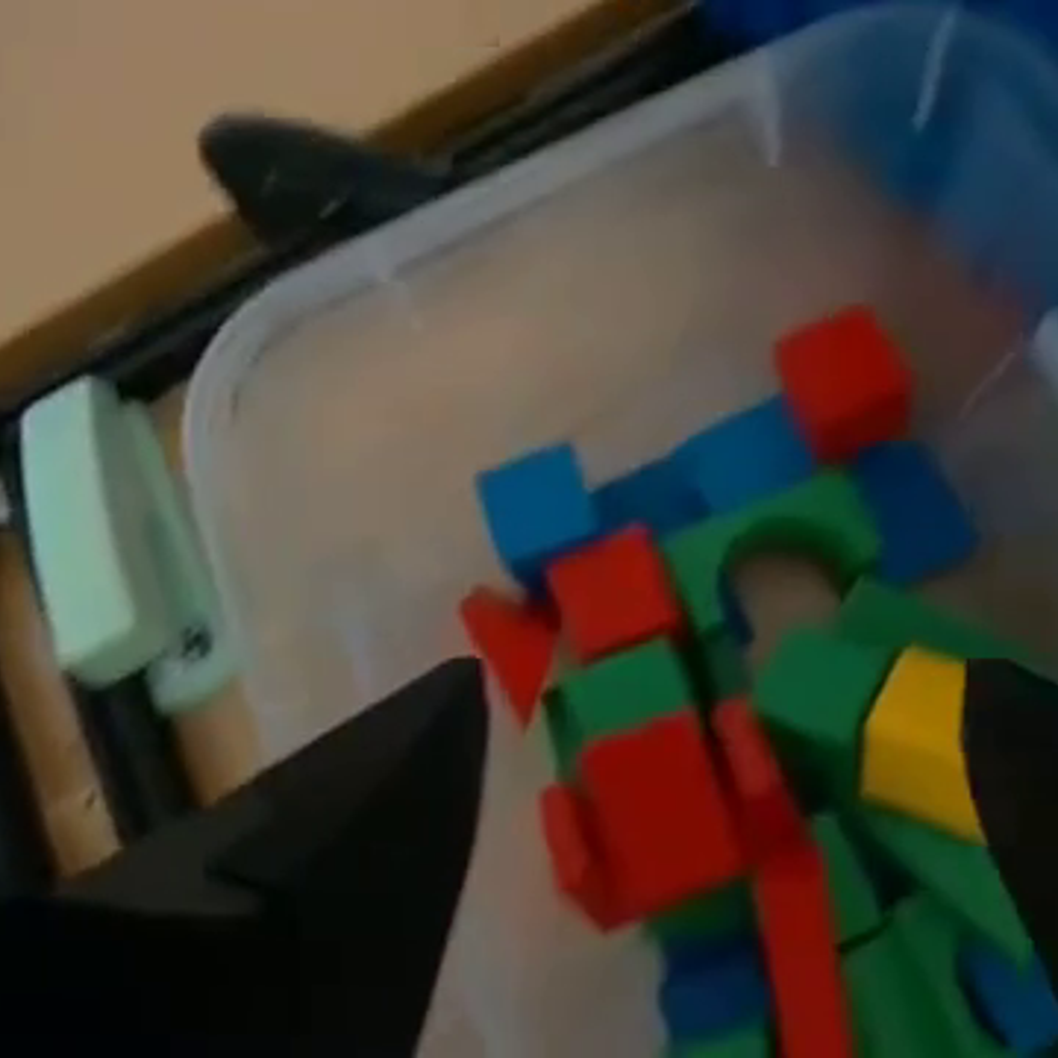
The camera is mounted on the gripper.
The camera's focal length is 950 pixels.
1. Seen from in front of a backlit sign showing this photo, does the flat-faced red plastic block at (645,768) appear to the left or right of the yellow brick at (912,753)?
left
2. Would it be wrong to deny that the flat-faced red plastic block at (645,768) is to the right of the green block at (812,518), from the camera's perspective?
no
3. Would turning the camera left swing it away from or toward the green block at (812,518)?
away from
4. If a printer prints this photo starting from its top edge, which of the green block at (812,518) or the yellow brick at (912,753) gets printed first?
the green block
